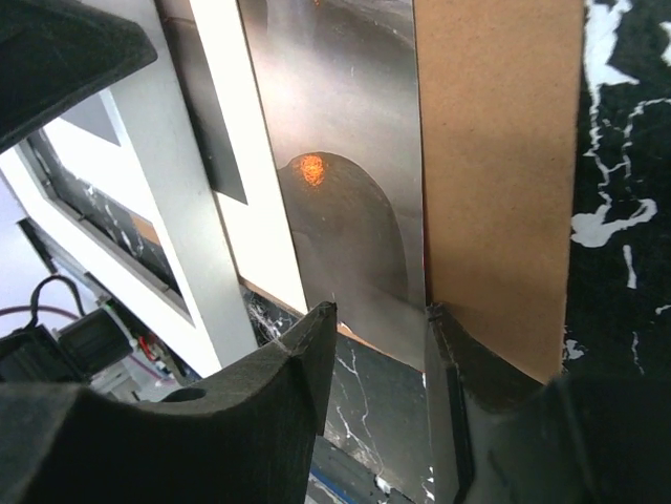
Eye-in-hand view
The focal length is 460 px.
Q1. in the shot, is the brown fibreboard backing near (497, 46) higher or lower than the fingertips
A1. Higher.

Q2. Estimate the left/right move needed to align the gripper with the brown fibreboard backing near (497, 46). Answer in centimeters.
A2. Right: 2.8 centimeters.

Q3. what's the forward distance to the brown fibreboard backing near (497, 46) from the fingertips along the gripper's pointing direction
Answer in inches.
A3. 0.5 inches.

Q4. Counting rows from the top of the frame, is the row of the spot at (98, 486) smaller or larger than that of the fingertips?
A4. Larger.

